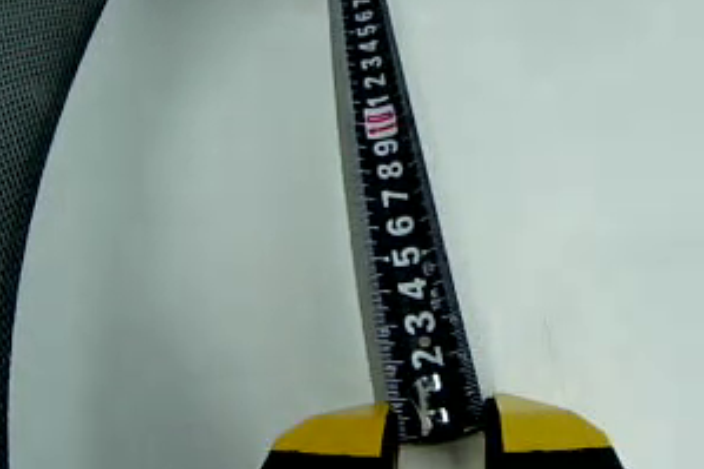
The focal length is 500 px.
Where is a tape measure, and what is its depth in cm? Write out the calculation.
Position in the image: (399, 239)
Edge pixels: (353, 209), (430, 190)
Apparent size = √((430 − 353)² + (209 − 190)²) = 79 px
True size ≈ 2.5 cm
Depth = focal length × true size ÷ apparent size = 500 × 2.5 ÷ 79 = 15.8 cm
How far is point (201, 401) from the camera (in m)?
0.127
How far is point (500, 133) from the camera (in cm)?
17.6
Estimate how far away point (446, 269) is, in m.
0.141
